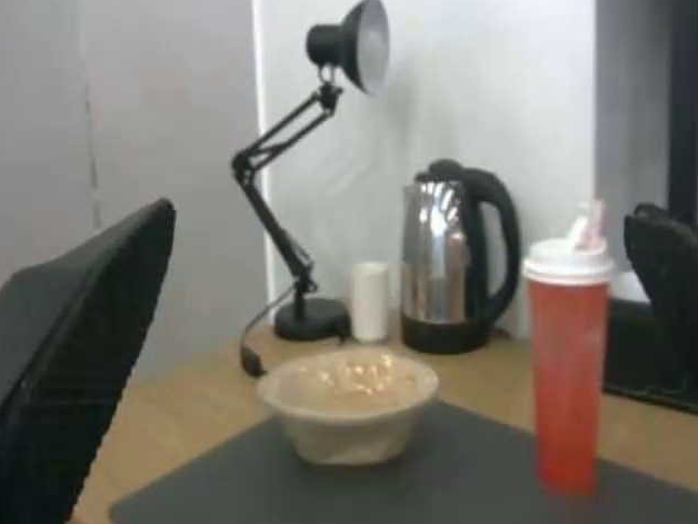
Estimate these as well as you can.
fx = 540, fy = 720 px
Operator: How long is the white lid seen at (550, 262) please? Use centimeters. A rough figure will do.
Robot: 8 centimeters or so.
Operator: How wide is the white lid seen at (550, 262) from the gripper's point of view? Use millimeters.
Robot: Around 41 millimeters, I'd say.
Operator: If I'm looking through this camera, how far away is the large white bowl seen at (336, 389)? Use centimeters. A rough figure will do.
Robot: About 68 centimeters.
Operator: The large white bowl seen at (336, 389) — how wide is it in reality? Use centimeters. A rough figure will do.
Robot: Around 17 centimeters across.
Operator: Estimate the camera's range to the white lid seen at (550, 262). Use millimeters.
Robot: Depth: 523 millimeters.
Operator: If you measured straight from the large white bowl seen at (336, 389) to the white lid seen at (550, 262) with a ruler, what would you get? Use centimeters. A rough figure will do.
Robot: About 30 centimeters, straight-line.
